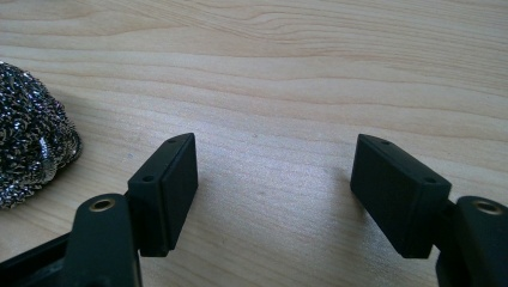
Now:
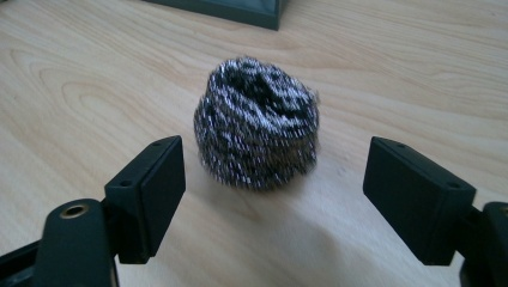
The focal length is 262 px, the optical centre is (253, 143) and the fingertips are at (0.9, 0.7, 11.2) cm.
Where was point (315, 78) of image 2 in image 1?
[111, 47]
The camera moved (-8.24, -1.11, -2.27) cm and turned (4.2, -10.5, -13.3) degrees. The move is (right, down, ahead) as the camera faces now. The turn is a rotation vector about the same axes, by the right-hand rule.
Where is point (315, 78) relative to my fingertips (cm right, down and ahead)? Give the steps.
Match in image 1: (111, 47)
Lens distortion: small
With the camera's turn undone = (111, 47) rotated by (-4.2, 10.5, 13.3) degrees = (191, 52)
Parallax in x = 191 − 315 = -124 px
Pixels from centre = 191 − 253 = -62 px
Depth = (focal length × move right − pixels from centre × move ahead) / parallax = (262 × (-8.24) − (-62) × (-2.27)) / (-124) = (-2158.88 − 140.74) / (-124) = -2299.62 / (-124) = 18.5 cm
Right of the camera = (x − centre x) × depth / focal length = (315 − 253) × 18.5 / 262 = 4.4 cm
Down from the camera = (y − centre y) × depth / focal length = (78 − 143) × 18.5 / 262 = -4.6 cm
From the fingertips = (right, down, depth) − fingertips = (4.4, -4.6, 18.5) − (0.9, 0.7, 11.2) = (3.5, -5.3, 7.3) cm
Between the fingers? no
